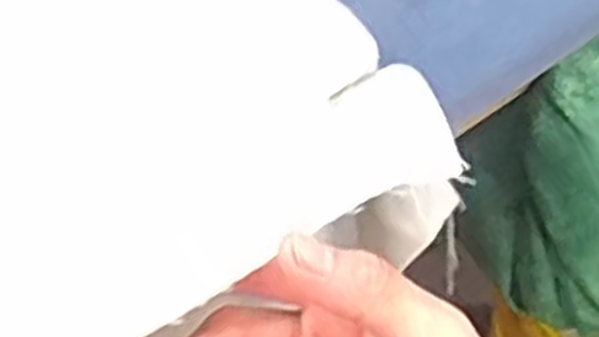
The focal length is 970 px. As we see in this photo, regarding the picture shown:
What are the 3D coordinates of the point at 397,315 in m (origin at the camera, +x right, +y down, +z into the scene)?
(0.032, 0.047, 0.312)

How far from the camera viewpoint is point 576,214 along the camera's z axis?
0.65m

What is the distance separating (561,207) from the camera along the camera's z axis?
64.7cm

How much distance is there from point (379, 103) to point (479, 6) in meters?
0.10

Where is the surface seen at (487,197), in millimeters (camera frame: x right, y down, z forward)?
(139, 22, 710)

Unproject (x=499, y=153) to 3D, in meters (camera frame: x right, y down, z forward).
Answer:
(0.139, -0.010, 0.663)

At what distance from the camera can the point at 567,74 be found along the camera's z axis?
598 millimetres

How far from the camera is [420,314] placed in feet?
1.04

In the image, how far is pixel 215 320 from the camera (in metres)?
0.35

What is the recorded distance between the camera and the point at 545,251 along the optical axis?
2.266 feet

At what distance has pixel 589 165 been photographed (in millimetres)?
623

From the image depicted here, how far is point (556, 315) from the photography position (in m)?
0.75

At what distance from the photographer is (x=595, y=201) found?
2.100 feet
